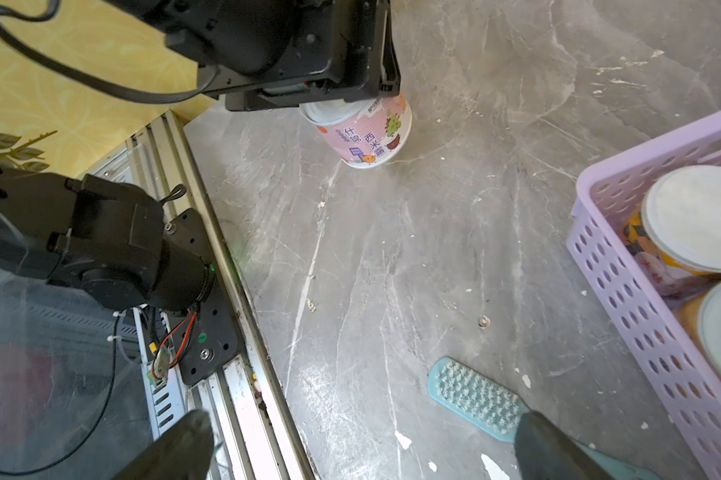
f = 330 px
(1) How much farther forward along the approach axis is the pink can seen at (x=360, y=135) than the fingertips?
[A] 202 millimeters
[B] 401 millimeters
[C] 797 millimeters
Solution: A
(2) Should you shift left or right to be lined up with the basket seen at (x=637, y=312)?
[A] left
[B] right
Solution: B
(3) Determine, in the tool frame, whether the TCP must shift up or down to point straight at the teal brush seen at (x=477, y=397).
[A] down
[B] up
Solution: A
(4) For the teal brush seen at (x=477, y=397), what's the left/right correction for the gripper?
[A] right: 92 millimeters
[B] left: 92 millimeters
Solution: A
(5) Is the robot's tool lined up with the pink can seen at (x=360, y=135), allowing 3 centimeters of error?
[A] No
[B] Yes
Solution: A
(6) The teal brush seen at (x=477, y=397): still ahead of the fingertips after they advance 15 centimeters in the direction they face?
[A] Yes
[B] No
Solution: B
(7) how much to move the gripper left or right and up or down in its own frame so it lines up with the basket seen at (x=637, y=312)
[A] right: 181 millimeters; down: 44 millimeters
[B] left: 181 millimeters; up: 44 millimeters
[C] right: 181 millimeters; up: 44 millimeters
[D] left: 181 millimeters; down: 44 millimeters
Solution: A
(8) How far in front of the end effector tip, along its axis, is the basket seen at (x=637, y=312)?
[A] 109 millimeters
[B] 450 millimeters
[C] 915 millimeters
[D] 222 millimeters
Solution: A
